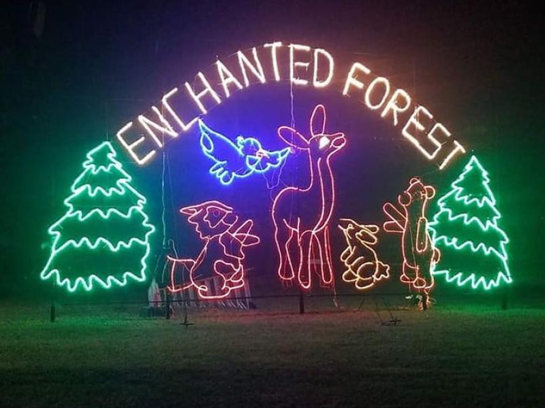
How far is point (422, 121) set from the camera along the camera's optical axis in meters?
17.0

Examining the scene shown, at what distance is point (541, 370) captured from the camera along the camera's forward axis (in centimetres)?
930

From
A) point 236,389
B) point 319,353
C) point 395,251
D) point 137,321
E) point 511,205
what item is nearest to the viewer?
point 236,389

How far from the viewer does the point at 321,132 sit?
54.6ft

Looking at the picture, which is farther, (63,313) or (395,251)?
(395,251)

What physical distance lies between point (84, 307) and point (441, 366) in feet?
31.7

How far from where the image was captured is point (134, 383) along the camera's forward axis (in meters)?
8.71

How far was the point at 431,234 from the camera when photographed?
16.5 metres

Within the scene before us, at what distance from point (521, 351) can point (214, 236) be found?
6.97 meters

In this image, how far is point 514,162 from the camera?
29536mm

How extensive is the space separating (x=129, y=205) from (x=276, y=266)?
427 inches

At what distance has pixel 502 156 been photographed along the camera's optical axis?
29214mm

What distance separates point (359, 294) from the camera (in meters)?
16.4

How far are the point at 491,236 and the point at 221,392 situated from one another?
9.86m

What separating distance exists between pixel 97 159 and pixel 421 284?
6.51m

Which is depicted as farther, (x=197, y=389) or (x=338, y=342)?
(x=338, y=342)

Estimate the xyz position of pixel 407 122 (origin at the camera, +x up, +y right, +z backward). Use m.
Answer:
(1.62, 2.67, -16.83)

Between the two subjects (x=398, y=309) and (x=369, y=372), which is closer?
(x=369, y=372)

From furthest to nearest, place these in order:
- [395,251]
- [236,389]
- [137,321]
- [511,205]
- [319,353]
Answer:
[511,205] > [395,251] > [137,321] > [319,353] > [236,389]

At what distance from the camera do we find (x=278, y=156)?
16.2 metres

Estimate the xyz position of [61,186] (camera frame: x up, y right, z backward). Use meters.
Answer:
(0.53, -6.45, -26.21)

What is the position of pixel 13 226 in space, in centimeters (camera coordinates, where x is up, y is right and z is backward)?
(-74, -863, -2863)

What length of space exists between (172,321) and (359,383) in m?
6.53
